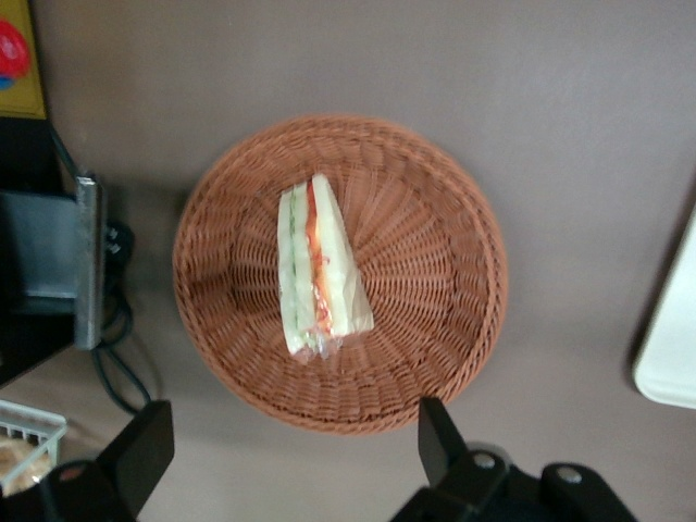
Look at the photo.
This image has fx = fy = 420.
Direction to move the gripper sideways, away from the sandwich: right.
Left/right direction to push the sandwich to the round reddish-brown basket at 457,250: right.
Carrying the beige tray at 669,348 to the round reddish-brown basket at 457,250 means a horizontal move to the left in the frame.
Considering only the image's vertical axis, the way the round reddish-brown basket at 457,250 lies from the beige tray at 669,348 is up.
